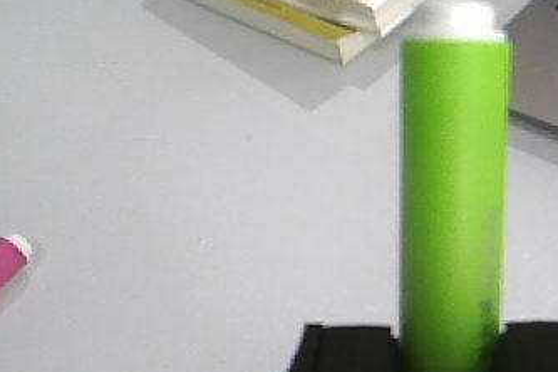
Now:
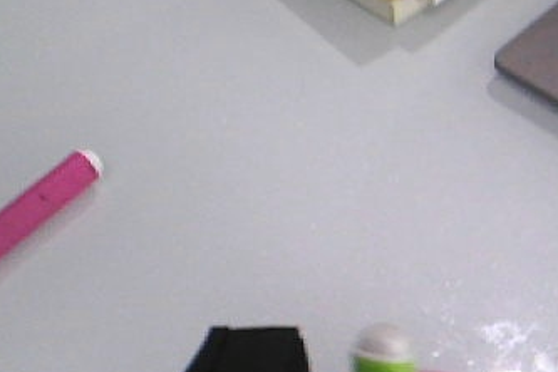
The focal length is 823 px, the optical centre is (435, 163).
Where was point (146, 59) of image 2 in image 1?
[81, 133]
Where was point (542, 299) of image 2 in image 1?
hidden
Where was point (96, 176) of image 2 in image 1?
[24, 261]
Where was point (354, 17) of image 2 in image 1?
[301, 64]
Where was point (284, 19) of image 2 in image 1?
[226, 75]
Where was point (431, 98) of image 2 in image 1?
[390, 132]
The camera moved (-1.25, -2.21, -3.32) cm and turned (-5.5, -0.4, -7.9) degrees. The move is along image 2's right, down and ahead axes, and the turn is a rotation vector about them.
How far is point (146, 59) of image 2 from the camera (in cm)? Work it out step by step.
In image 1: (81, 133)
Lens distortion: small
Without the rotation = (81, 133) rotated by (5.5, 0.4, 7.9) degrees = (97, 5)
Shift in y = 5 - 59 = -54 px
Pixels from centre = 5 - 163 = -158 px
Depth = (focal length * move down - pixels from centre * move ahead) / shift = (823 * (-2.21) - (-158) * (-3.32)) / (-54) = (-1818.83 - 524.56) / (-54) = -2343.39 / (-54) = 43.4 cm
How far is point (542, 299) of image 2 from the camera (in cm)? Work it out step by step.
In image 1: hidden, so can't triangulate
Estimated depth ~ 35.7 cm
